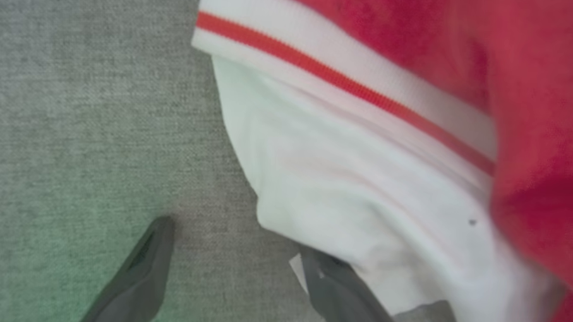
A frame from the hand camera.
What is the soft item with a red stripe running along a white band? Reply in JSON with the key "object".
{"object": "garment"}
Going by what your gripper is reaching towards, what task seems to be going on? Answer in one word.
Folding
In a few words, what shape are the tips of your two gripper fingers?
Narrow and tapered
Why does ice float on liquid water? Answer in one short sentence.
Ice floats because it is less dense than liquid water.
Range to pixel 223,285? Tell me briefly.
8.8 cm.
